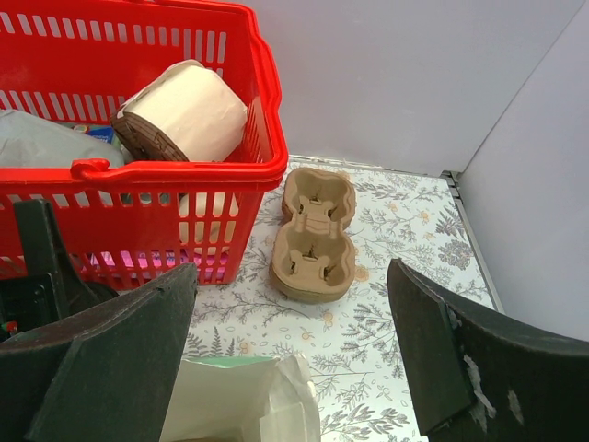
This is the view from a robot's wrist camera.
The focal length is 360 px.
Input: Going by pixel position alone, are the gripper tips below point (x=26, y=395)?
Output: no
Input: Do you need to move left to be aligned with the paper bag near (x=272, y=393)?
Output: yes
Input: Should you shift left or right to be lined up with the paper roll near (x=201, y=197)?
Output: left
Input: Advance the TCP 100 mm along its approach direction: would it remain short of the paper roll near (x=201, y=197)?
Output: yes
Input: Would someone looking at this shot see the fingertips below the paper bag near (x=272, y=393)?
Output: no
